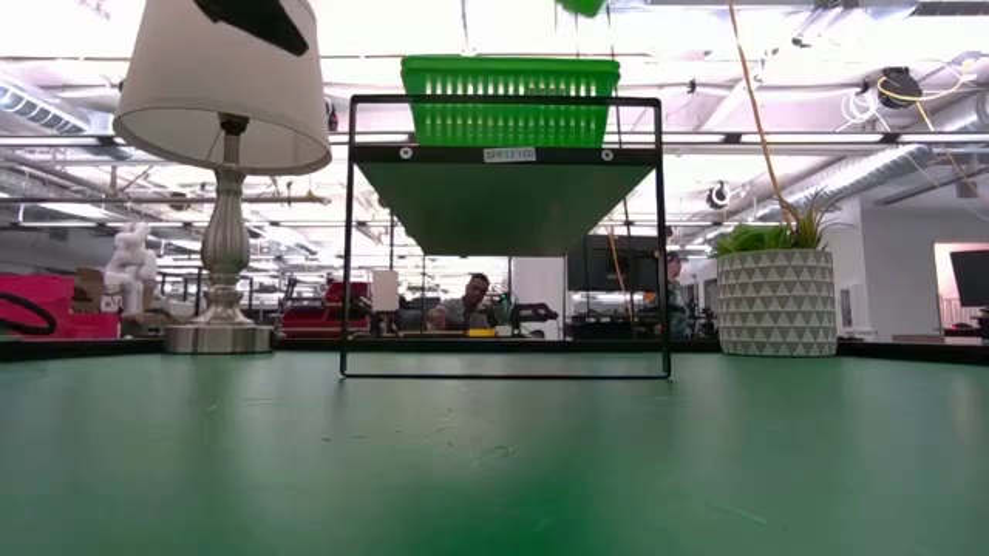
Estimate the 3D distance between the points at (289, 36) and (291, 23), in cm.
0.8
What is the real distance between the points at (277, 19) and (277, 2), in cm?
1.1
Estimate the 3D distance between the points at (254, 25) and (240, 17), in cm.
0.9
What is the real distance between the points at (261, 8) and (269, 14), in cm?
0.6
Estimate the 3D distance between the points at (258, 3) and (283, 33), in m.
0.023
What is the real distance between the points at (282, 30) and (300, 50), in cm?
1.7
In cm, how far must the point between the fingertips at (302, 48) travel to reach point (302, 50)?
0.3
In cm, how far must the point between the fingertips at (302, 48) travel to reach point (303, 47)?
0.6
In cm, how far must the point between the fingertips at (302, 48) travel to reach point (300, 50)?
0.7
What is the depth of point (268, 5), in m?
0.354
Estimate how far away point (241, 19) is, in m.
0.350
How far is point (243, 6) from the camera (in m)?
0.348
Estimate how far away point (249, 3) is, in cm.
35.0
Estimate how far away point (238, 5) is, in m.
0.346
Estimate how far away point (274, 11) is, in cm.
35.7
